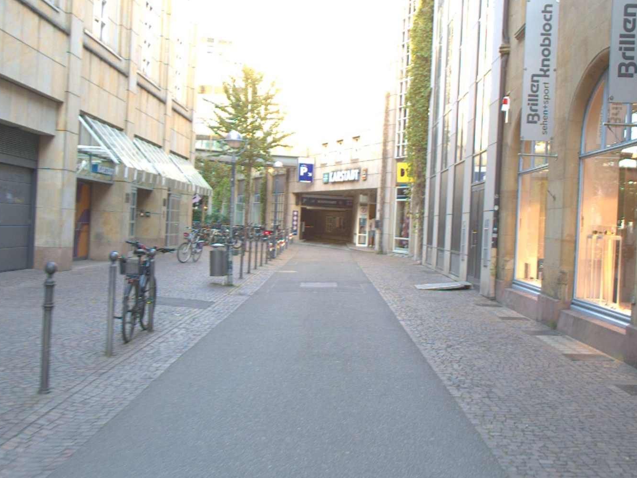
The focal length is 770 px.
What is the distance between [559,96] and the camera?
40.7 ft

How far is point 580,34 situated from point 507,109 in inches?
173

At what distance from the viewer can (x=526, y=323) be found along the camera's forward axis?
489 inches

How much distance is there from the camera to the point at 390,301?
15.4 meters

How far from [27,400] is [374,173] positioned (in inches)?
1381

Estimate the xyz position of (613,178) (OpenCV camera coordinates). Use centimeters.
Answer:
(443, -87, 1177)

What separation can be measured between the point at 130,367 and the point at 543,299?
7108 millimetres

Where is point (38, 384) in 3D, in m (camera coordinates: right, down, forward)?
(-2.45, 1.22, 6.68)

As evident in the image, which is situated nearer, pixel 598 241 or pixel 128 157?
pixel 598 241

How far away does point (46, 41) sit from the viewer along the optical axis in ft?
54.9

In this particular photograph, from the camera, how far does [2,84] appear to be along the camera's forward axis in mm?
15023

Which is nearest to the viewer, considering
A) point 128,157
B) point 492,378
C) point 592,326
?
point 492,378

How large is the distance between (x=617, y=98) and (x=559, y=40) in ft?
13.9

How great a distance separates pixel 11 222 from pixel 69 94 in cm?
330

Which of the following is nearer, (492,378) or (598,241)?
(492,378)

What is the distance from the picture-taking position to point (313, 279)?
20.8 metres

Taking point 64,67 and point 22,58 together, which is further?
point 64,67

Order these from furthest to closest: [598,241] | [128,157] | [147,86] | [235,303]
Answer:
1. [147,86]
2. [128,157]
3. [235,303]
4. [598,241]

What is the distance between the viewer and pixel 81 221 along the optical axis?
22668 millimetres

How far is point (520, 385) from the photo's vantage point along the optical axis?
7.63 metres

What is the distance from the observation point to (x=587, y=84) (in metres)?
11.2

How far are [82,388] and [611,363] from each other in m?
5.81

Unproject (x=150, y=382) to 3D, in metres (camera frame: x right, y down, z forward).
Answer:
(-1.59, 1.30, 7.28)
